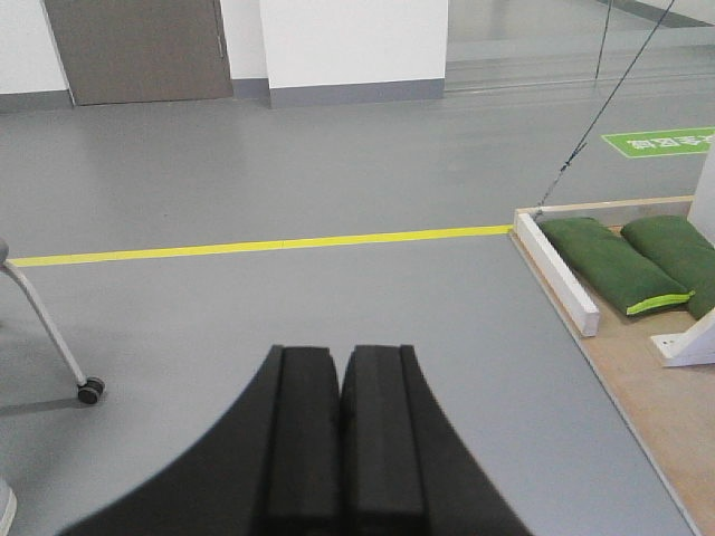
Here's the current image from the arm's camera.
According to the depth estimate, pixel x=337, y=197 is 2.16 meters from the camera.
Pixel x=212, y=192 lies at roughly 2.25 meters from the camera.
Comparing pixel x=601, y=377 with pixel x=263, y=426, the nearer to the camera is pixel x=263, y=426.
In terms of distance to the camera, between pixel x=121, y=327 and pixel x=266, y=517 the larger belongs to pixel x=121, y=327.
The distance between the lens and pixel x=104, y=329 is 1.56 meters.
